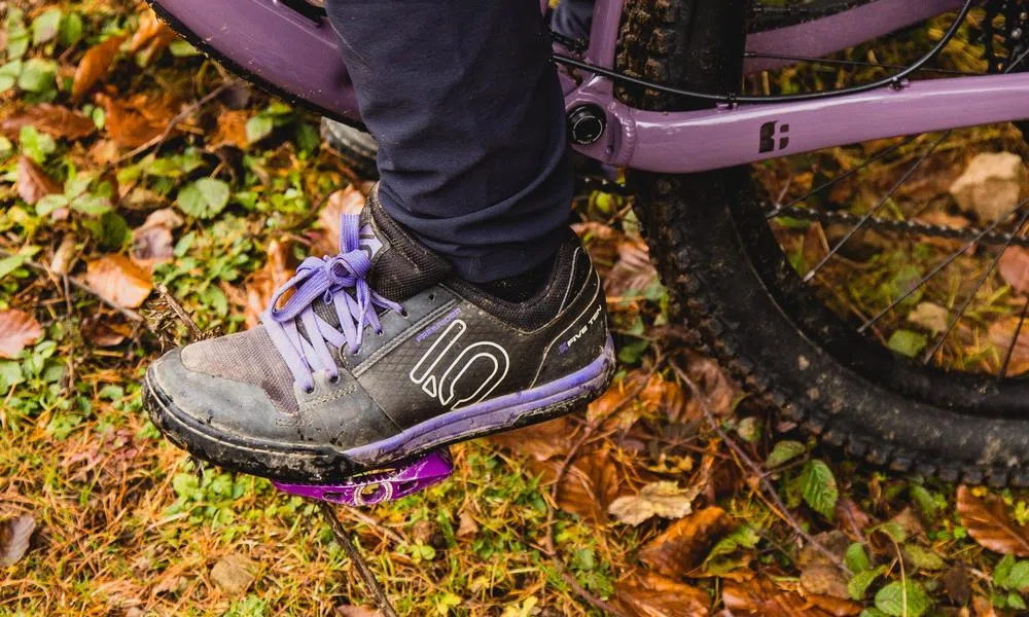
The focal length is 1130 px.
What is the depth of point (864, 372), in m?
0.748
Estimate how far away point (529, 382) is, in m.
0.677
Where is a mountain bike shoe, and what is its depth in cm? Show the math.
Pixel: (382, 363)
Opposite edges: (147, 408), (604, 318)
Apparent span = √((604 − 147)² + (408 − 318)²) = 466 px
Actual span ≈ 26.9 cm
Depth = focal length × actual span ÷ apparent span = 1130 × 26.9 ÷ 466 = 65.2 cm
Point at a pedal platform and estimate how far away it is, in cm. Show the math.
Pixel: (381, 481)
Opposite edges: (276, 487), (453, 469)
Apparent span = √((453 − 276)² + (487 − 469)²) = 178 px
Actual span ≈ 10.7 cm
Depth = focal length × actual span ÷ apparent span = 1130 × 10.7 ÷ 178 = 67.9 cm
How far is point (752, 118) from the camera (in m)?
0.650
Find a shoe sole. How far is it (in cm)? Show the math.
Pixel: (382, 449)
Opposite edges: (172, 441), (608, 384)
Apparent span = √((608 − 172)² + (441 − 384)²) = 440 px
Actual span ≈ 25.8 cm
Depth = focal length × actual span ÷ apparent span = 1130 × 25.8 ÷ 440 = 66.3 cm
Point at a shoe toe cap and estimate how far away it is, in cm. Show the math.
Pixel: (212, 402)
Opposite edges: (146, 378), (294, 432)
Apparent span = √((294 − 146)² + (432 − 378)²) = 158 px
Actual span ≈ 9.0 cm
Depth = focal length × actual span ÷ apparent span = 1130 × 9.0 ÷ 158 = 64.4 cm
